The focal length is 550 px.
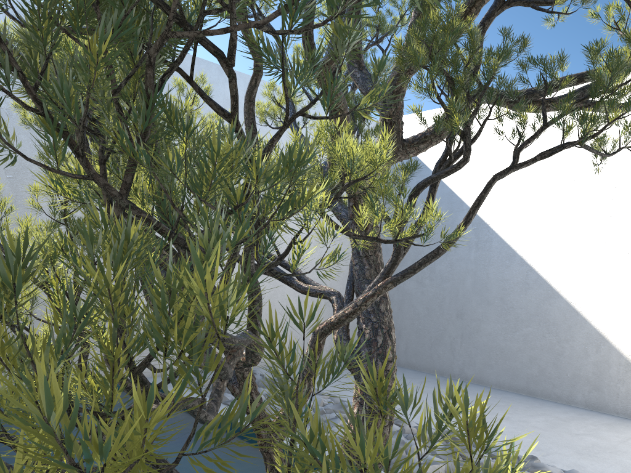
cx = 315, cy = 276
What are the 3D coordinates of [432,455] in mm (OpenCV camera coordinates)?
(661, 1011, 3068)

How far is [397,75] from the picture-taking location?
5.94 ft

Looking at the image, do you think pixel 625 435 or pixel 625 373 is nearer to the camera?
pixel 625 435

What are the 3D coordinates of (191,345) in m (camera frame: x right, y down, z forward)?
(-0.06, 0.03, 0.27)

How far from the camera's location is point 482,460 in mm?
3013

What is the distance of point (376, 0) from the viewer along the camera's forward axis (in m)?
0.33

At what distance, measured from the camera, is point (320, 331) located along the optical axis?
1.67 meters

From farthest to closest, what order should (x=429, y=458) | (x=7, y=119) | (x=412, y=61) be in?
(x=7, y=119)
(x=429, y=458)
(x=412, y=61)

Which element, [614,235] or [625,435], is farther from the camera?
[614,235]

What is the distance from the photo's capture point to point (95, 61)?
0.37 metres

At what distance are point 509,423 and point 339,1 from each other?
156 inches

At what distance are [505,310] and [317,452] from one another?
16.8ft

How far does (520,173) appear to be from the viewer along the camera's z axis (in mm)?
4981

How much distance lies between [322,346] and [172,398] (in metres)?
1.49

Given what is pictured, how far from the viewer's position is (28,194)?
3873 millimetres

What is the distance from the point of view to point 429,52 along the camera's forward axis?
1.30 meters

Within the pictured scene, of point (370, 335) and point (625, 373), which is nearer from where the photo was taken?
point (370, 335)

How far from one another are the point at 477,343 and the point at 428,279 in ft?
2.81

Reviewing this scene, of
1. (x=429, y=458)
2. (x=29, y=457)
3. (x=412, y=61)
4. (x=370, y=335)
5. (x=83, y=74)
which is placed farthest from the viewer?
(x=429, y=458)

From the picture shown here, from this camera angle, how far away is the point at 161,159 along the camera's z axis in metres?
0.39

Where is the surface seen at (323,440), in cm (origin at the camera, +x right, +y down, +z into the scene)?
(0, 8, 26)

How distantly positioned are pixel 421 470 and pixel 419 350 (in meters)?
5.57

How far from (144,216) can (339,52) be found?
25cm
